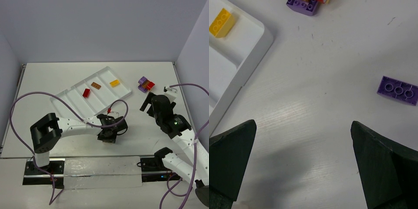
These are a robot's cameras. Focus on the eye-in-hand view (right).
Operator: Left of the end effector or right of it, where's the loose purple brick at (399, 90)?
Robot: Easy: right.
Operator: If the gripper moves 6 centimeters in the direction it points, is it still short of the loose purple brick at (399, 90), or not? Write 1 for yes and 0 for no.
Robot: 1
